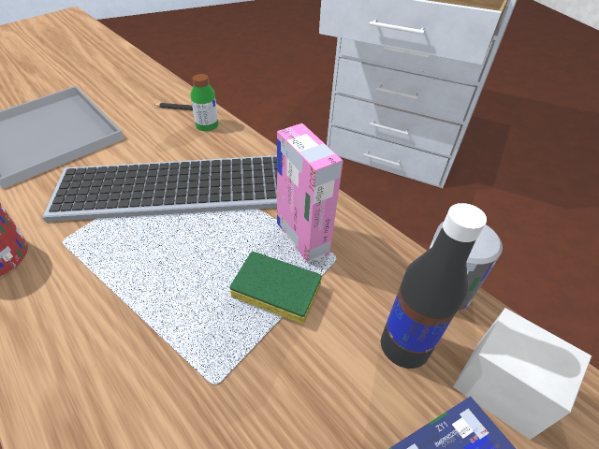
measured distance the point at (332, 26) to the sponge at pixel (276, 286): 110.9 cm.
measured distance the tray at pixel (42, 135) to the point at (291, 310): 66.9 cm.
measured distance the bottle at pixel (204, 104) to the point at (28, 282): 44.7 cm.
measured distance the point at (192, 233) to the point at (391, 348): 34.0 cm.
measured distance the point at (387, 304) to the point at (522, 358): 17.3 cm.
far object the sponge at pixel (276, 286) vs the bottle at pixel (204, 104): The bottle.
